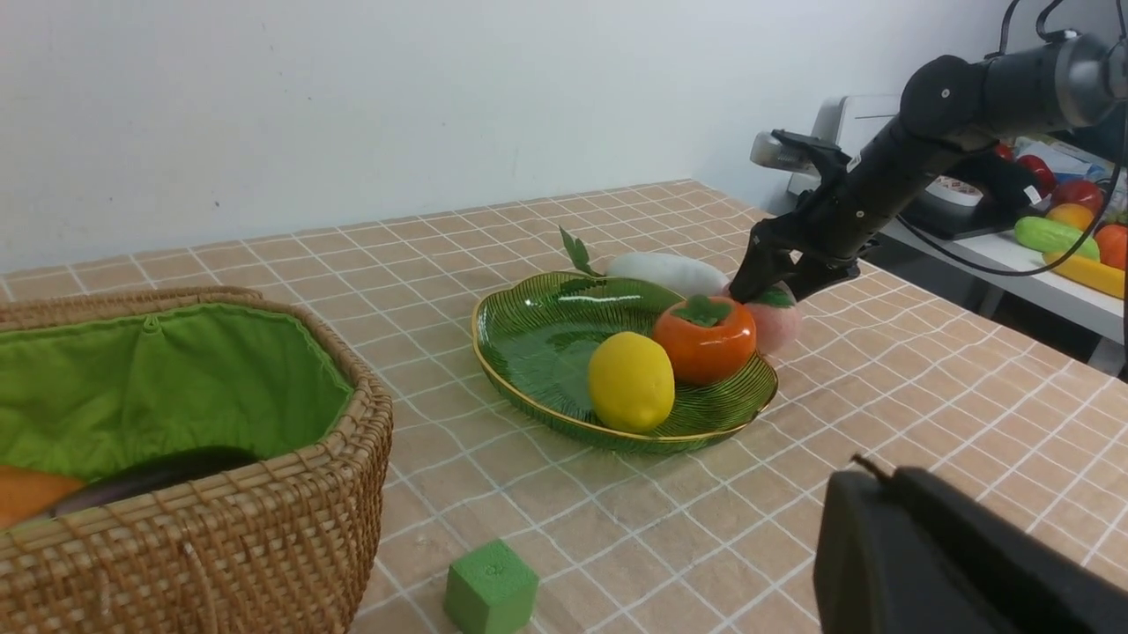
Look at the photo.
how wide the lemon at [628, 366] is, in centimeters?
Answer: approx. 6.2 centimeters
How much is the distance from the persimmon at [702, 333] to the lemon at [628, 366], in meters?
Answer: approx. 0.088 meters
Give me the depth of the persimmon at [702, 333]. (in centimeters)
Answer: approx. 62.0 centimeters
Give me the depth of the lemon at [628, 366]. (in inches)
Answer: approx. 22.1 inches
